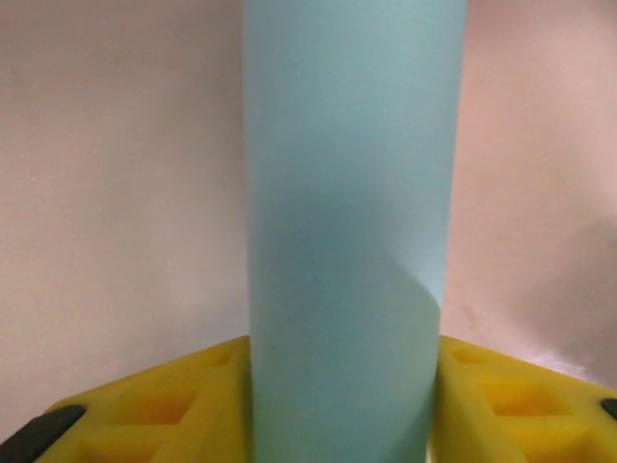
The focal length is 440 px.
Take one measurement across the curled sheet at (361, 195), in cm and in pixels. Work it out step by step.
Real size ≈ 3.2 cm
Opposite edges: (248, 195), (450, 195)
Size in the image = 450 - 248 = 202 px
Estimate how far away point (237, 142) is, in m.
0.15
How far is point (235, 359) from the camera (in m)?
0.08
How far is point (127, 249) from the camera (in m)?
0.14
